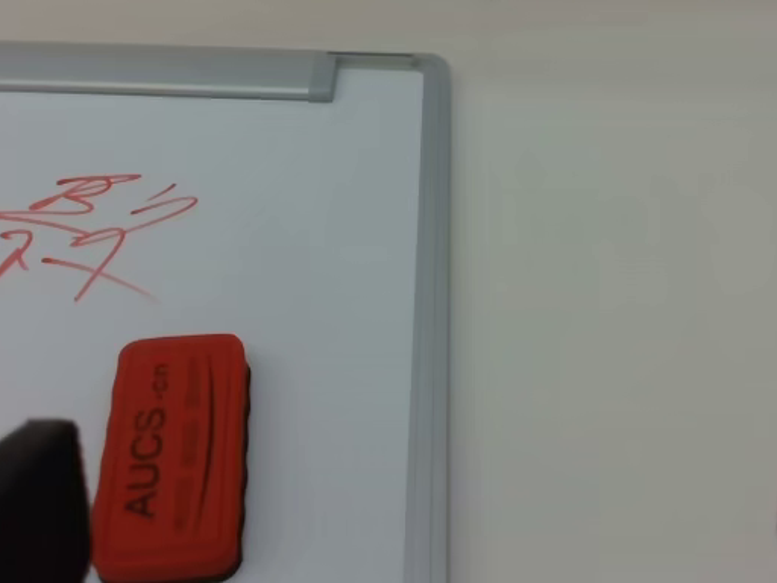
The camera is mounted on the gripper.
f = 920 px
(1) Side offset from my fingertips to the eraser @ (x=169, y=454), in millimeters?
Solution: 96 mm left, roughly.
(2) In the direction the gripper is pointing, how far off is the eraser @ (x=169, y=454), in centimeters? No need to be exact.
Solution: 22 cm from the fingertips.
